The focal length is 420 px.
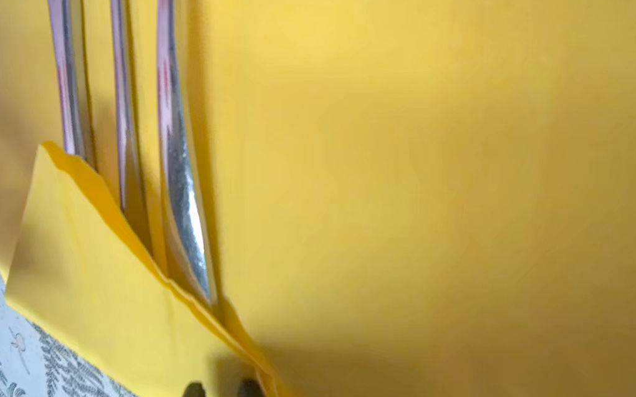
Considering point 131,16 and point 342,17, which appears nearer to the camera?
point 342,17

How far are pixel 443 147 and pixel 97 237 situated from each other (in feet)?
0.26

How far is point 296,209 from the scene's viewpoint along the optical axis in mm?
80

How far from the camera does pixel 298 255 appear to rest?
0.08 meters

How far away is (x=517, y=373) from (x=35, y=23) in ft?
0.46

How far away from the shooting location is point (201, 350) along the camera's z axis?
0.312ft

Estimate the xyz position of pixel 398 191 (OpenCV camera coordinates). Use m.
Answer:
(0.012, -0.001, 0.071)

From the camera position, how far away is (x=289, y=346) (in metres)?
0.09

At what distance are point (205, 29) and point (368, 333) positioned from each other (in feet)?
0.20

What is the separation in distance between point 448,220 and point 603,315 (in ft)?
0.07

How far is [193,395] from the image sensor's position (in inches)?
3.41

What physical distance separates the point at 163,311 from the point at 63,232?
1.43 inches

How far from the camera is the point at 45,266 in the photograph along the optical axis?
11.3cm

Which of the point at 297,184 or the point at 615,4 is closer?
the point at 615,4

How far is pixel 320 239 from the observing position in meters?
0.08

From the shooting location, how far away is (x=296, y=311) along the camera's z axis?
85 millimetres

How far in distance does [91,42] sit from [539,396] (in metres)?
0.12

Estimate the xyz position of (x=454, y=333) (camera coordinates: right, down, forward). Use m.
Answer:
(0.020, 0.019, 0.072)

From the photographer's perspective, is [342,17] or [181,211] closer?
[342,17]

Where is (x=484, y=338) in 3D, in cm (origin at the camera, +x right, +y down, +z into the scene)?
(2.3, 1.9, 7.0)

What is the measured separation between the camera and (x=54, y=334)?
0.13 meters
